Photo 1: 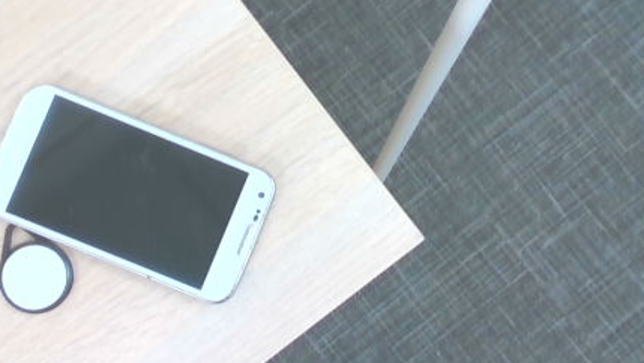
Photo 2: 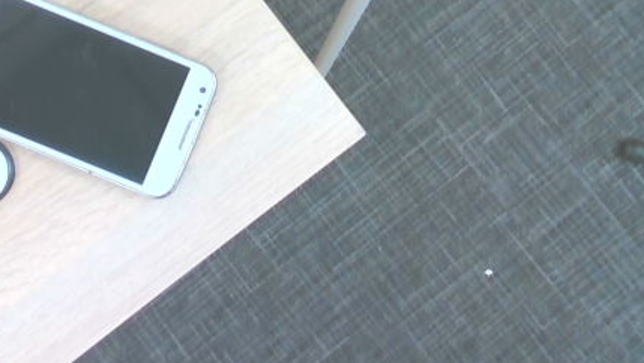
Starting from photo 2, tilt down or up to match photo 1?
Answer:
Up
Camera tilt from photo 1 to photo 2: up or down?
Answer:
Down
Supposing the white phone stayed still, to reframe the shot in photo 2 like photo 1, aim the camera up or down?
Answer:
Up
